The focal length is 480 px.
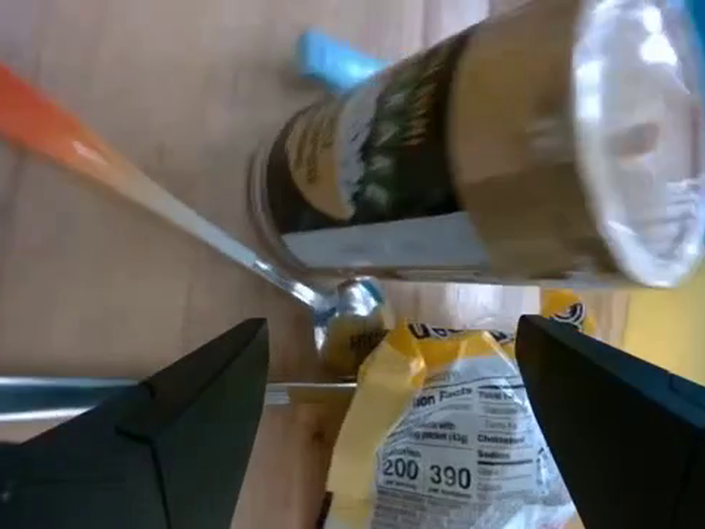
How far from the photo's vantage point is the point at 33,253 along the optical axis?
0.391 ft

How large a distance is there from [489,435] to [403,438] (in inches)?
1.00

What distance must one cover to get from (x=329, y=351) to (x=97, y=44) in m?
0.12

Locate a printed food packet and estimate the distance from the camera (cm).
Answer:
(457, 440), 13.8 cm

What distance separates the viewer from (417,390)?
0.14 metres

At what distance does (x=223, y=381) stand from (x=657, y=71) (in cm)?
9.4

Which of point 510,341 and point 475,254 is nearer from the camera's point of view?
point 475,254

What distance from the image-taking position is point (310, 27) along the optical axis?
0.17 m

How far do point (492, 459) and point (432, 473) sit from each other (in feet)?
0.06

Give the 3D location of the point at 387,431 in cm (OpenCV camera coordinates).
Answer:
(1.0, 4.8, 13.9)

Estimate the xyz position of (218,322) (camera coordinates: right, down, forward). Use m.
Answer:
(-0.041, 0.018, 0.148)

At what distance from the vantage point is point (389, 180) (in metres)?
0.10

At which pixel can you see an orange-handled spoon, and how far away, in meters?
(112,168), 0.129 meters

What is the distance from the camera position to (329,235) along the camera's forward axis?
123 mm

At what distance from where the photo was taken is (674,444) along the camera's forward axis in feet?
0.20

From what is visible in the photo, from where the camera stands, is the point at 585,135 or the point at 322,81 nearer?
the point at 585,135

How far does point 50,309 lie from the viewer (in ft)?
0.40

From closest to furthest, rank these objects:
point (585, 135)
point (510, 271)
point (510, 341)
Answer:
point (585, 135)
point (510, 271)
point (510, 341)

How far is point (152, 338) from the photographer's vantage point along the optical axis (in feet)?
0.45
